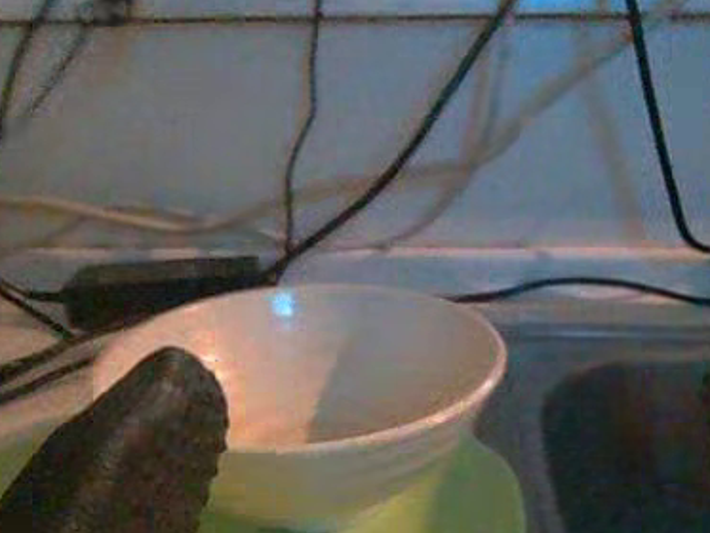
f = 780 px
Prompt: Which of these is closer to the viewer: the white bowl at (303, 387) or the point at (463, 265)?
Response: white bowl at (303, 387)

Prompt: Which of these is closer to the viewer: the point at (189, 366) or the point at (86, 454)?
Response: point at (86, 454)

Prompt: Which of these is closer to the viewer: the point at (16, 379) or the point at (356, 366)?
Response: point at (356, 366)

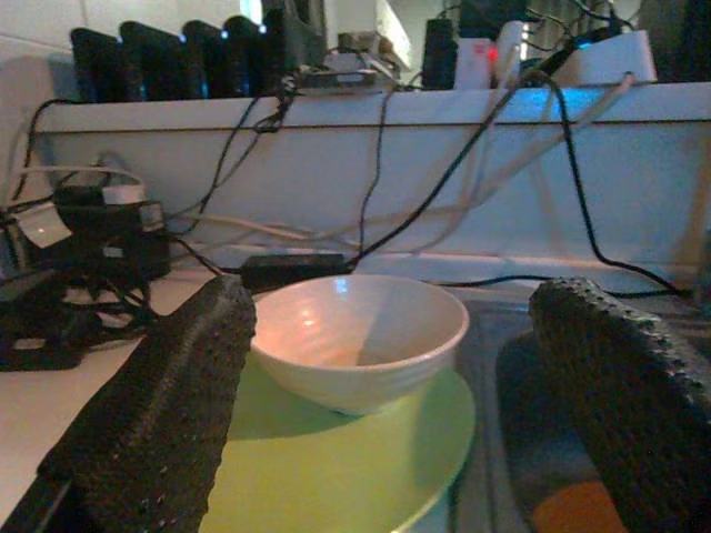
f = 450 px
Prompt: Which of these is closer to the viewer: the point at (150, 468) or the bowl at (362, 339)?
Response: point at (150, 468)

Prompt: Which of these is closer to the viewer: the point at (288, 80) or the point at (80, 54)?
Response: point at (288, 80)

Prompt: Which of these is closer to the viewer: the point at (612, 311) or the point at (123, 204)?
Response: point at (612, 311)

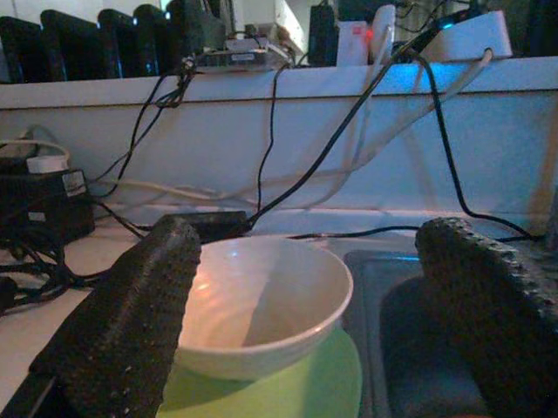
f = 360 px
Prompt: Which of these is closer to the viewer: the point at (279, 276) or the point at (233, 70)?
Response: point at (279, 276)

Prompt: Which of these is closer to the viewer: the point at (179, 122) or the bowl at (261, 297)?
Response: bowl at (261, 297)

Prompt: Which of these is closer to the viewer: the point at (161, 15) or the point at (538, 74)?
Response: point at (538, 74)

